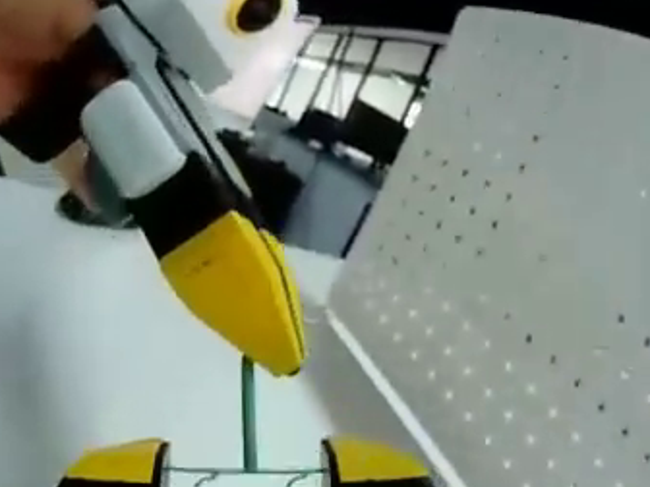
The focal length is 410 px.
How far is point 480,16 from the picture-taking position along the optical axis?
343mm

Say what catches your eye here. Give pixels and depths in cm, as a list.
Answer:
- white table [35,352]: 19.9 cm
- pegboard [587,333]: 23.1 cm

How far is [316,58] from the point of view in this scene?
5231 mm

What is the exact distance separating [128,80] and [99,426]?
18.2 centimetres

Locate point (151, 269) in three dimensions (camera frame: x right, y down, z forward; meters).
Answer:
(-0.162, 0.025, 0.361)

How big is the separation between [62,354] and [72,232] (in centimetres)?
17.7

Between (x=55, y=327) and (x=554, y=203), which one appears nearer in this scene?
(x=55, y=327)

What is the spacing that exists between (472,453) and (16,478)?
30.0 centimetres

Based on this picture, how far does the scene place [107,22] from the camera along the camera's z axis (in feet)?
0.345

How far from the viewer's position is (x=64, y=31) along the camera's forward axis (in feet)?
0.389

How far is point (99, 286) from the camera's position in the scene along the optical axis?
0.965ft

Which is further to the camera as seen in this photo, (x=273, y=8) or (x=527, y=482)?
(x=527, y=482)

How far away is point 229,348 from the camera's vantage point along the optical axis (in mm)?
311

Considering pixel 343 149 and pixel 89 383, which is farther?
pixel 343 149

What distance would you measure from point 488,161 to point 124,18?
0.295 metres

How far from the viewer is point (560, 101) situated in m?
0.273

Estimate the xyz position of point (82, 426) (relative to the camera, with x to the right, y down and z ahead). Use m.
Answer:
(-0.126, 0.100, 0.175)

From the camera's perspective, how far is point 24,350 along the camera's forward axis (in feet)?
0.636
